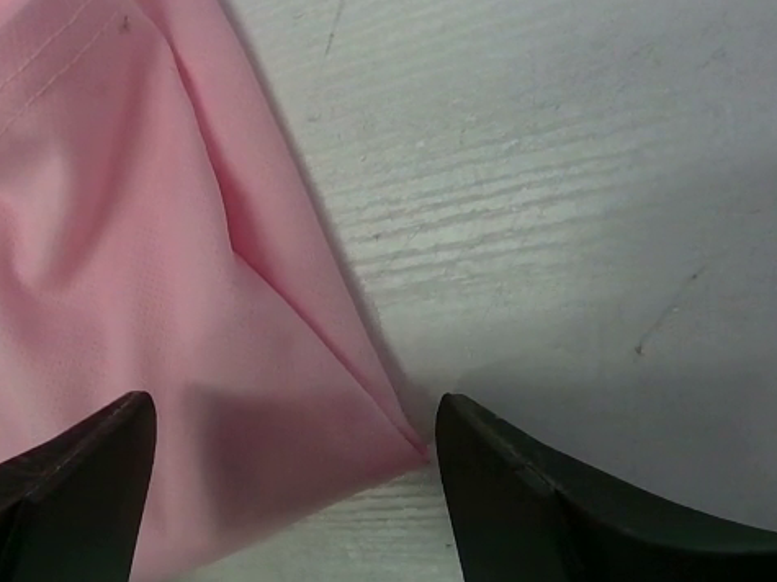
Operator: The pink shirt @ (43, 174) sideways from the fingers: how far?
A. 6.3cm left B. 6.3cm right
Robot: A
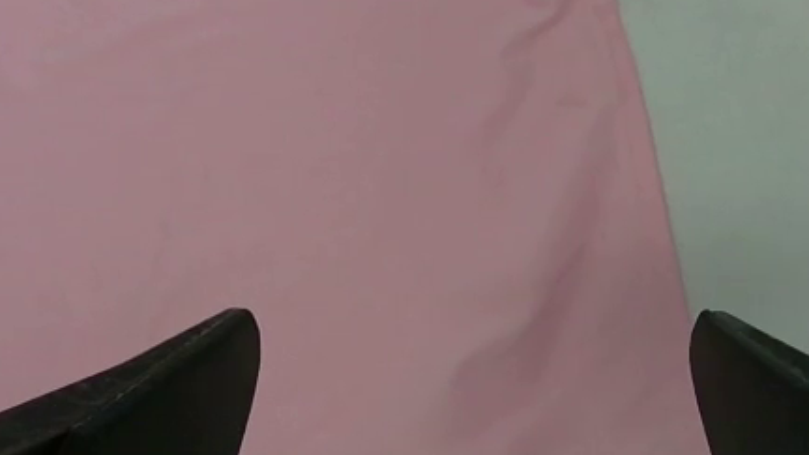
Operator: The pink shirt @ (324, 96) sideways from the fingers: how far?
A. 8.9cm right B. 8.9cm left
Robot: B
